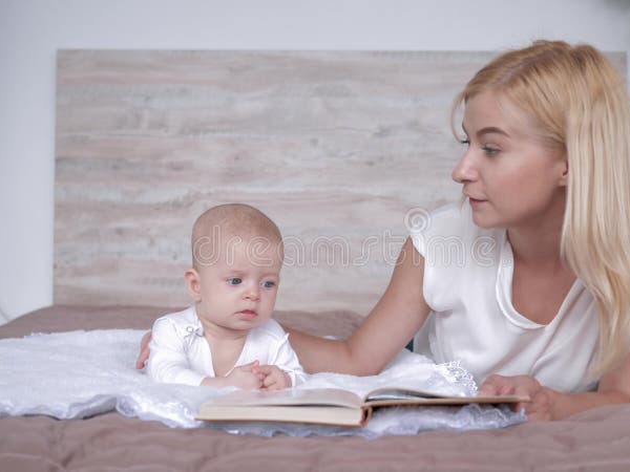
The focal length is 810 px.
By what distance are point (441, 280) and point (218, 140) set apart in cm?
177

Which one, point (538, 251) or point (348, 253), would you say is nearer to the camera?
point (538, 251)

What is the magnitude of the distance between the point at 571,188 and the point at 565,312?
26cm

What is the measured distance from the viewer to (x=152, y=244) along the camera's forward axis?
10.2ft

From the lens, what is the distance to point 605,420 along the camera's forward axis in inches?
39.4

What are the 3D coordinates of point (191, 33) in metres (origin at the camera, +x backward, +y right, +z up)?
(-3.20, -0.48, 0.80)

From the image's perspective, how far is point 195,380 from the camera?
128 cm

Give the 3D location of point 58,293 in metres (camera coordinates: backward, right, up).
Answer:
(-3.16, -0.99, -0.22)

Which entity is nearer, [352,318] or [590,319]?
[590,319]

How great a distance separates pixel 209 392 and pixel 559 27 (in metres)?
2.47

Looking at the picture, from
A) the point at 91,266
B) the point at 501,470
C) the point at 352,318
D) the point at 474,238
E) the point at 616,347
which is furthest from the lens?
the point at 91,266

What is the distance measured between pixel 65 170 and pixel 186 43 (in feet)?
2.23

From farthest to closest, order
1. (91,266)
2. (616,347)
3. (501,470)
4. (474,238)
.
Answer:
1. (91,266)
2. (474,238)
3. (616,347)
4. (501,470)

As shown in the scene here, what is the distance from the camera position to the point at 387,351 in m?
1.55

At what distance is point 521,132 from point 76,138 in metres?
2.24

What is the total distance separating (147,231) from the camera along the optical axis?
3.12 m

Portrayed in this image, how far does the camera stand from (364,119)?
308 centimetres

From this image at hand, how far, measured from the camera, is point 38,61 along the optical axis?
3.25 meters

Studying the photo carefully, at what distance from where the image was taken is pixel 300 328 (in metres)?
2.27

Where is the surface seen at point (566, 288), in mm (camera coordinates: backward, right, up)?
(-1436, 452, -95)

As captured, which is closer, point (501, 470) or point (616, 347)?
point (501, 470)

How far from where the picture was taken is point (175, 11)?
320 centimetres

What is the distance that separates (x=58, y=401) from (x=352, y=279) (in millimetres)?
2004
